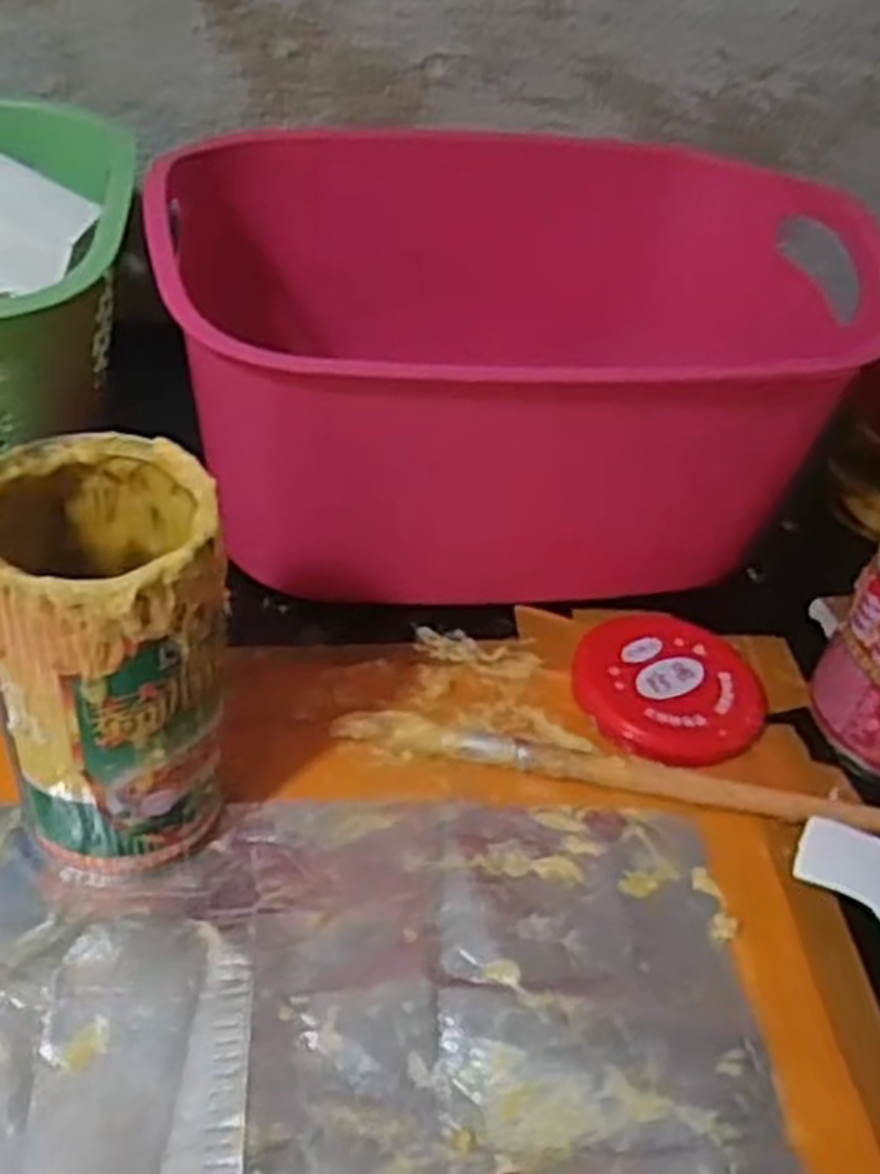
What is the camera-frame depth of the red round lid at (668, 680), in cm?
40.9
